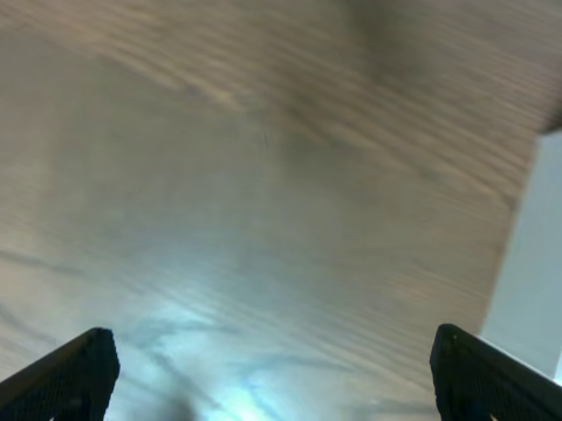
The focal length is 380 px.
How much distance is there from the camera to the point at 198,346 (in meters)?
0.332

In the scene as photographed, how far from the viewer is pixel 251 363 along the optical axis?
33.5 centimetres

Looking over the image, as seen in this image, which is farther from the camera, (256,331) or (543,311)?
(256,331)

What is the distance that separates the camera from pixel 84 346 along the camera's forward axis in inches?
3.32

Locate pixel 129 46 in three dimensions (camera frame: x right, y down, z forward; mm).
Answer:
(-134, -145, 329)

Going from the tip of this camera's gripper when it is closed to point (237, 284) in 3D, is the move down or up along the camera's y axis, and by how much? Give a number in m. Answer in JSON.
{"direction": "down", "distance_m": 0.032}

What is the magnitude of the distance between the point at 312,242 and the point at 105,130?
0.207 m

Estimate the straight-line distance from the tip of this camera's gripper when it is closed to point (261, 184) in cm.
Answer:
24.7

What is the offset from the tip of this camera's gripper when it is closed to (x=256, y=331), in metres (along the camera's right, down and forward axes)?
(-0.017, 0.073, 0.240)

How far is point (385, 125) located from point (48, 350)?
1.178 ft

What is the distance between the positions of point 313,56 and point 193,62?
106 mm

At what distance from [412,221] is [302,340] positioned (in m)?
0.144

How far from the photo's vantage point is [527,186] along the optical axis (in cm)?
34.5

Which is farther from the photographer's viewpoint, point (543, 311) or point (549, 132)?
point (549, 132)

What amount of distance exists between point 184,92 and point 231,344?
0.226 meters

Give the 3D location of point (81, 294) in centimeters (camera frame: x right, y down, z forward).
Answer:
(-17.6, 7.4, 32.6)

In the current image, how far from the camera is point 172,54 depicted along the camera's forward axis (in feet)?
1.087

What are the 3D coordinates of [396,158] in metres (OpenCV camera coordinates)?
(0.102, -0.046, 0.342)

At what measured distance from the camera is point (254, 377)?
0.335 meters

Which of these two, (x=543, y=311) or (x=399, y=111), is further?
(x=399, y=111)

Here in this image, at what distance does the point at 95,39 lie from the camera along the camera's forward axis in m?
0.328

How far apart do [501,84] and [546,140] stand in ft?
0.205

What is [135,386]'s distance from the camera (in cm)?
32.9

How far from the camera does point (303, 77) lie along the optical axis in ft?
1.107

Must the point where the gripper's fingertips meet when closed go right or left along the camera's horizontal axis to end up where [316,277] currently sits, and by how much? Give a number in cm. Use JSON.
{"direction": "right", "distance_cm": 3.6}
